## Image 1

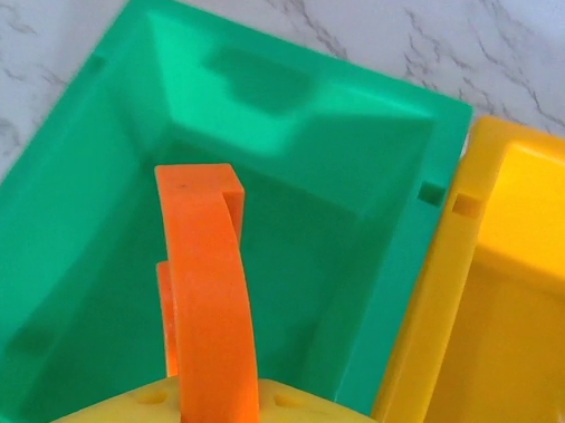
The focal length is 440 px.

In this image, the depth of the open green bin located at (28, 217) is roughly 134 mm.
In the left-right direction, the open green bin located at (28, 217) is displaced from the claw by 59 mm to the left.
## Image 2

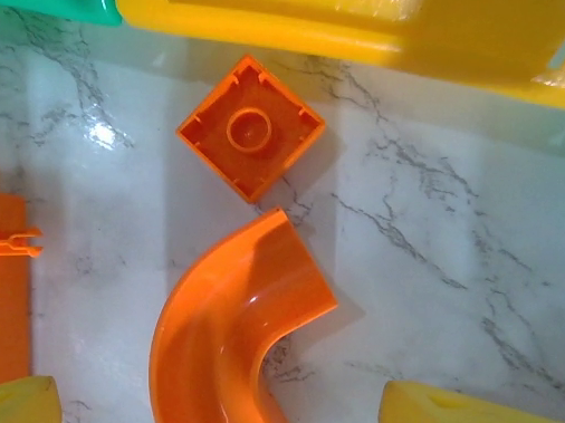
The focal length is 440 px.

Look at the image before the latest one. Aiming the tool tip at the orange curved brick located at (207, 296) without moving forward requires 2 mm to the left and 29 mm up.
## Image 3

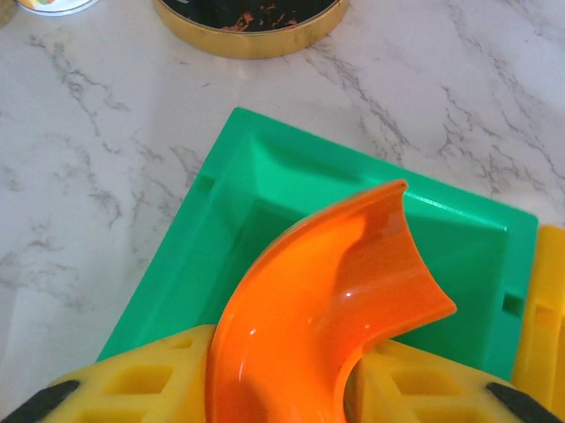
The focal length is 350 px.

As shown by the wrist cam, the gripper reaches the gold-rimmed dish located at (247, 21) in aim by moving up.
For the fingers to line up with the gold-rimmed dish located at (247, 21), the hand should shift 25 mm to the left.
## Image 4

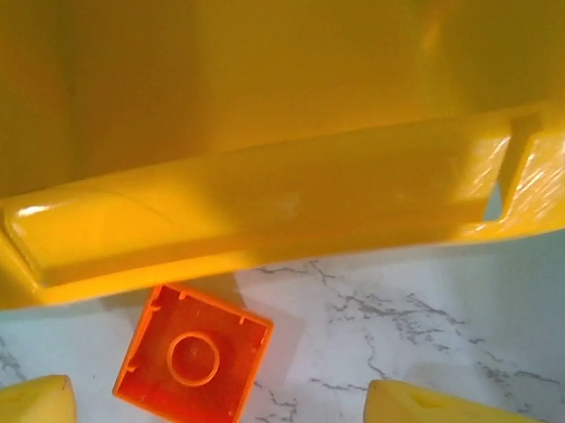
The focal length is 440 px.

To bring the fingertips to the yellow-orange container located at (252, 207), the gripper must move 6 mm to the right, 42 mm up and 5 mm forward.
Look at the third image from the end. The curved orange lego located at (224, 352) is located 40 mm from the end effector's fingertips.
